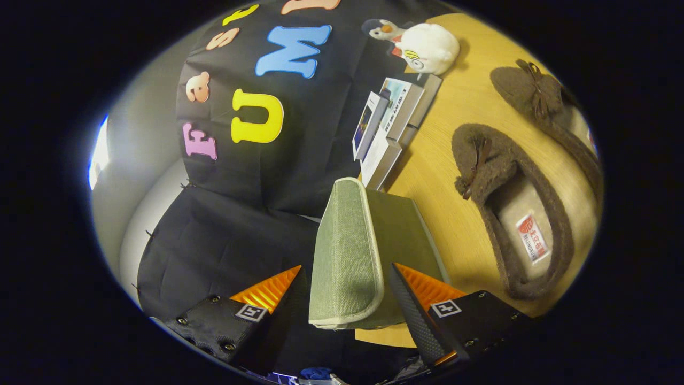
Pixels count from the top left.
Between the table at (438, 176) and the surface at (272, 182), which is further from where the shot was taken?
Answer: My answer is the surface at (272, 182).
The surface at (382, 156) is how far from the camera, in mm?
Answer: 400 millimetres, roughly.
At what distance from the camera does the surface at (357, 266) appear, in mm?
Answer: About 162 millimetres from the camera.
How far is the surface at (418, 179) from me, looking through this camera, in mm?
Answer: Its depth is about 360 millimetres.
So how far away from us is the surface at (200, 195) in this picture, in mm?
Answer: Around 989 millimetres.
depth from camera for the surface at (372, 255)
In mm, please.
Answer: Its depth is about 169 millimetres.
